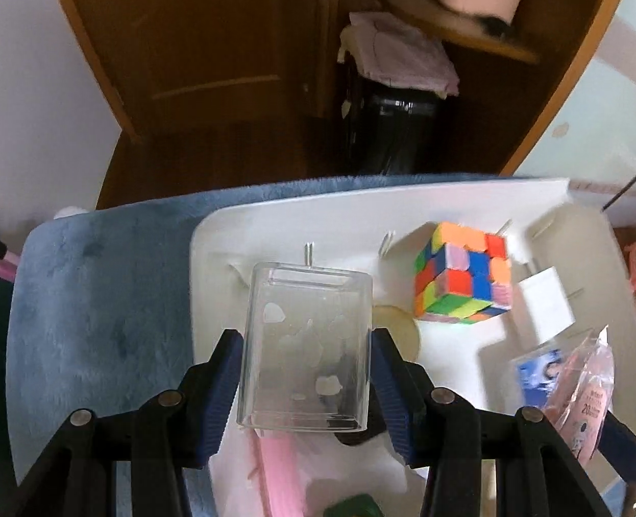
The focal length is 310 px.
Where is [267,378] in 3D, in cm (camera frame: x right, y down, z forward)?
(-2.1, 5.0, 12.2)

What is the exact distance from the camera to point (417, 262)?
9.47 inches

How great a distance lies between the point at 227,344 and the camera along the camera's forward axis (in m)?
0.106

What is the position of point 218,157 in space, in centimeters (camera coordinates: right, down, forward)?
(-37.6, -38.7, 111.2)

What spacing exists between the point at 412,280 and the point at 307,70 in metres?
1.041

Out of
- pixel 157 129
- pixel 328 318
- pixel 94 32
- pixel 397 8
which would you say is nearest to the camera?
pixel 328 318

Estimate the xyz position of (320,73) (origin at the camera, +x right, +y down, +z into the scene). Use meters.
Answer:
(0.015, -0.673, 1.004)

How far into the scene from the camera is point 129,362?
206 mm

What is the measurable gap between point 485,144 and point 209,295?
757 mm

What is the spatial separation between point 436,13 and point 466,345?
55.3 centimetres

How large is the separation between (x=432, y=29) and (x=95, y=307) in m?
0.602

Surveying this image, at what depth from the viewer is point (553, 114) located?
1.467ft

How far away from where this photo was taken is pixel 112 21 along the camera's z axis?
63.9 centimetres

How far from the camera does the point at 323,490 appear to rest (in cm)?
17.8

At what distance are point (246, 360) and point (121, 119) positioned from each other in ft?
4.447

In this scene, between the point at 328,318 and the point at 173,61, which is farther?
the point at 173,61

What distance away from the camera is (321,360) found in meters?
0.129

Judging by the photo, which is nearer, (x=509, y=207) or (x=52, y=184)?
(x=509, y=207)

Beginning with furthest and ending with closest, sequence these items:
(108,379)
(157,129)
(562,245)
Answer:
(157,129) → (562,245) → (108,379)

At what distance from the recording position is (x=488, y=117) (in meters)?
0.628

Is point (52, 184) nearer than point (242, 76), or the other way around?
point (52, 184)

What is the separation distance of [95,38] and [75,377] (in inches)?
44.42

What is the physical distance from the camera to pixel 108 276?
233mm
